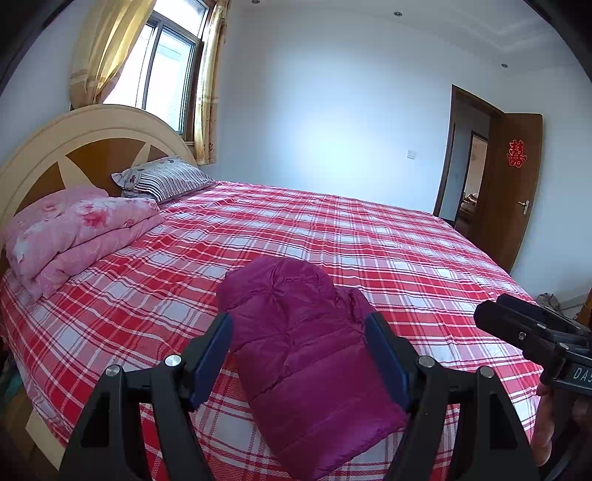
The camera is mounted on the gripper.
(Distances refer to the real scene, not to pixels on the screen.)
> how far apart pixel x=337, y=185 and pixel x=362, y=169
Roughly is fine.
1 foot.
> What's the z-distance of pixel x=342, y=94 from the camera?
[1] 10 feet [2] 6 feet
2
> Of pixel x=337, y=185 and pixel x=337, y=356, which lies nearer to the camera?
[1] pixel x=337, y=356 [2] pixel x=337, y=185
1
